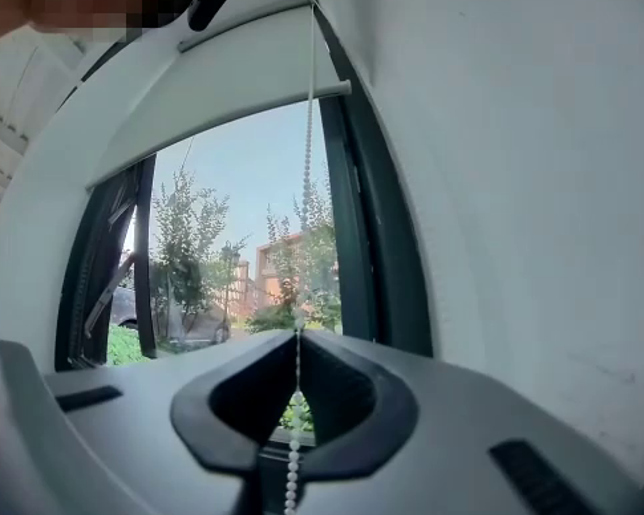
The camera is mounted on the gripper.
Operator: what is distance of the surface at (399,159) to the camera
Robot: That's 20.1 cm.
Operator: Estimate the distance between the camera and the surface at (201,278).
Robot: It's 49.2 cm away.
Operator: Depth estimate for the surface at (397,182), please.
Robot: Roughly 21.1 cm from the viewpoint.
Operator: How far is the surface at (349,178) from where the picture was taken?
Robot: I'd estimate 26.3 cm.
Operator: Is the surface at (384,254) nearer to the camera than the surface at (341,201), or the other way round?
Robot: The surface at (384,254) sits closer.
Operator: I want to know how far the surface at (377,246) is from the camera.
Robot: Roughly 21.3 cm from the viewpoint.
